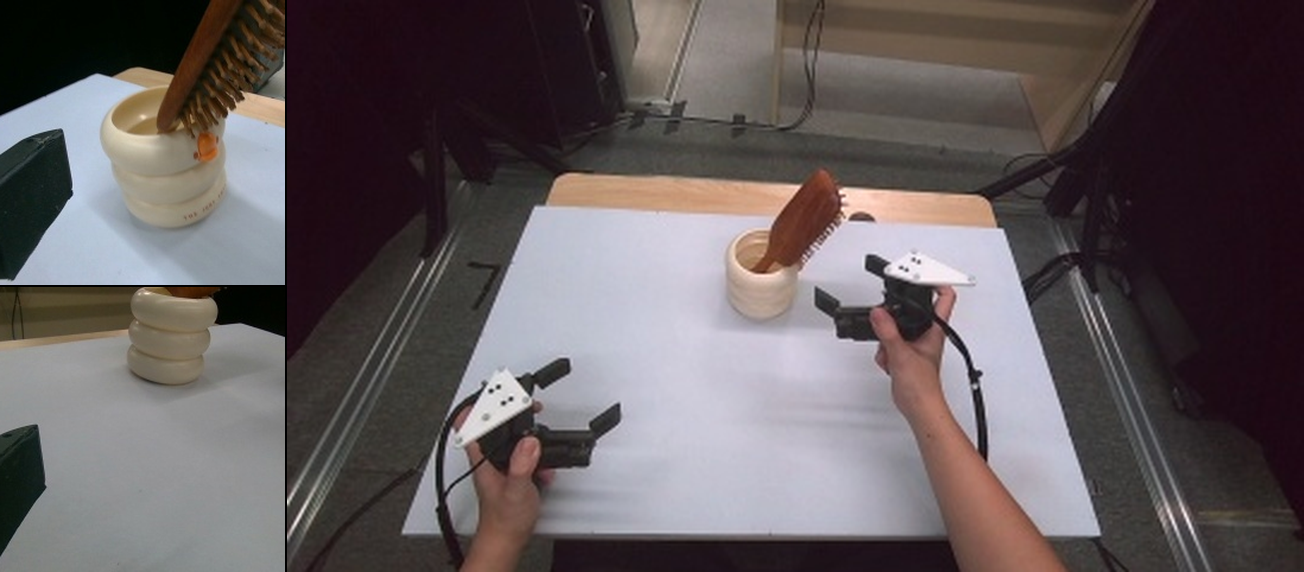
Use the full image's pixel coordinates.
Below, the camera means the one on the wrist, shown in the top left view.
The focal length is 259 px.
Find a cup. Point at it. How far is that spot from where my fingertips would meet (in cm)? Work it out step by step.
Where the fingertips would meet: pixel (199, 157), depth ≈ 11.2 cm
Cup: pixel (164, 172), depth ≈ 19.1 cm
Ahead = object depth - fingertip depth = 19.1 - 11.2 = 7.9 cm
Right of the fingertips ≈ -1.9 cm
Down from the fingertips ≈ 1.6 cm
Distance = √(ahead² + right² + down²) = √(7.9² + (-1.9)² + 1.6²) = 8.3 cm
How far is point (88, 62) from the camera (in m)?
1.230
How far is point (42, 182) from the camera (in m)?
0.074
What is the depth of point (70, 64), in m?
1.178
